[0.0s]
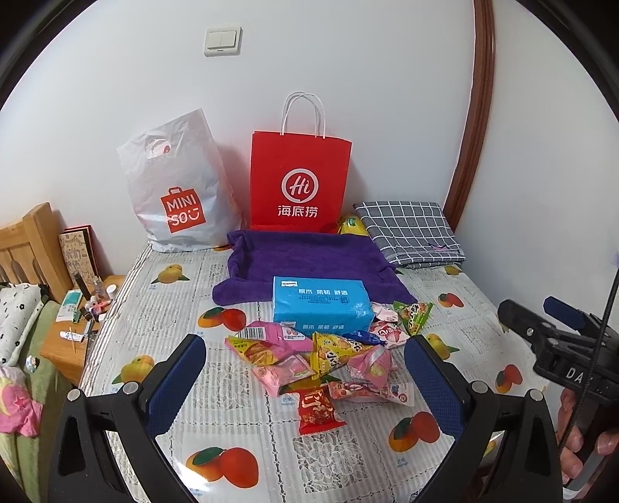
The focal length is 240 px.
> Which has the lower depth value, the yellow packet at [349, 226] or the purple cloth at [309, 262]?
purple cloth
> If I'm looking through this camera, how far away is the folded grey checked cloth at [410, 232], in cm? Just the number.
64.8
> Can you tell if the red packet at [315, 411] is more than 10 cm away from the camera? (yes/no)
Yes
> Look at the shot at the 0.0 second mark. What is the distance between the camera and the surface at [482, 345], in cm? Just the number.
36.5
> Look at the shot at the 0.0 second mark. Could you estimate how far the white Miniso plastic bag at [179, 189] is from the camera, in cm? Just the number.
42.9
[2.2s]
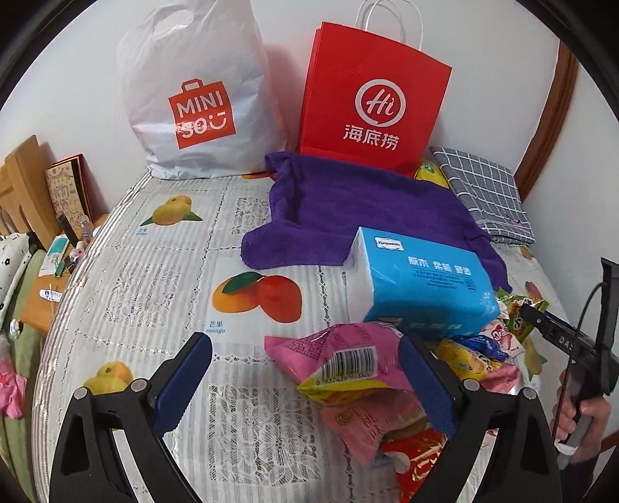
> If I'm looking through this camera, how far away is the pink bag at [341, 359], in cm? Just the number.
11.2
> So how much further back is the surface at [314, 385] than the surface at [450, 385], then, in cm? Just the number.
3.8
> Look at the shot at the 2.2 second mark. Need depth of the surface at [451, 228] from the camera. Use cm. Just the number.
35.5
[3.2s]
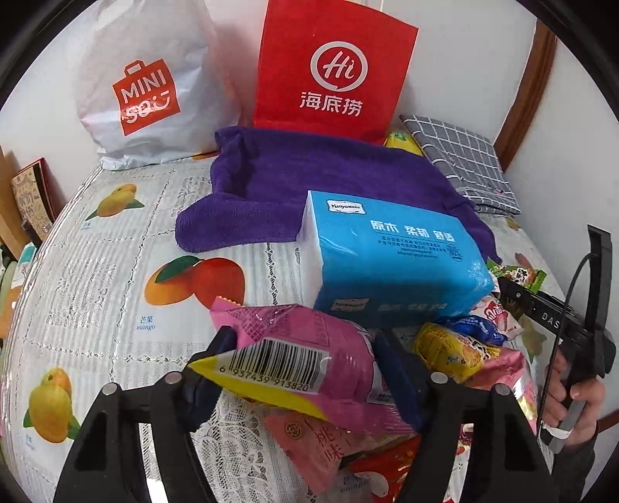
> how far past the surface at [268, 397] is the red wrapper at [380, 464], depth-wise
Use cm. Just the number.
2.8
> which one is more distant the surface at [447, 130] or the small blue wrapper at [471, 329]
surface at [447, 130]
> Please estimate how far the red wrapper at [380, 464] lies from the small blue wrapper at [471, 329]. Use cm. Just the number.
11.2
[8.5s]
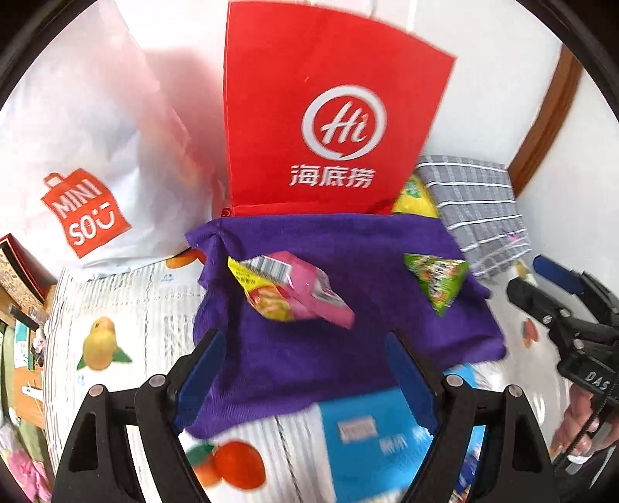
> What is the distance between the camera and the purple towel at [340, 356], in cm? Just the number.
22.0
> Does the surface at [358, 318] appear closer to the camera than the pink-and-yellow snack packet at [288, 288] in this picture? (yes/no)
No
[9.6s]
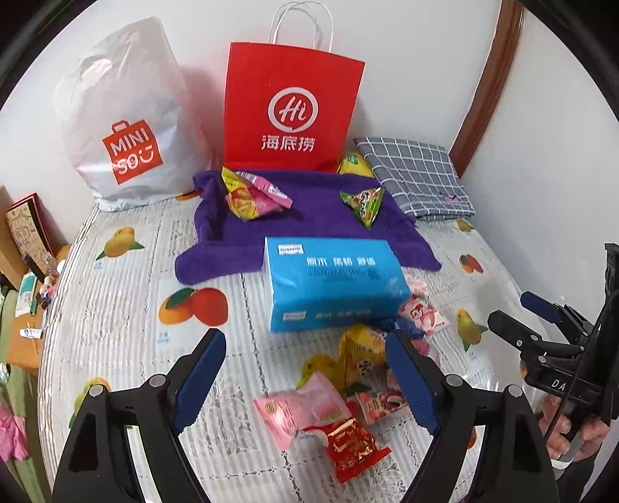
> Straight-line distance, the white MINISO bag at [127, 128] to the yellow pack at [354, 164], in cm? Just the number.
43.5
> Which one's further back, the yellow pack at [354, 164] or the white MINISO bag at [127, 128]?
yellow pack
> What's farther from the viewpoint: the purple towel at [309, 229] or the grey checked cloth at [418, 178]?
grey checked cloth
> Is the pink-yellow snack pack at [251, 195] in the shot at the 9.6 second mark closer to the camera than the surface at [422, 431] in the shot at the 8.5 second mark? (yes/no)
No
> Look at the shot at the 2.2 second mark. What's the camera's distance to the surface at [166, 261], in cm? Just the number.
22.3
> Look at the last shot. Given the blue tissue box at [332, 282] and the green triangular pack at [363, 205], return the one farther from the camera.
green triangular pack
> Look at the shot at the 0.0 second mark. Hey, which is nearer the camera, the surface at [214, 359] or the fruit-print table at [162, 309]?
surface at [214, 359]
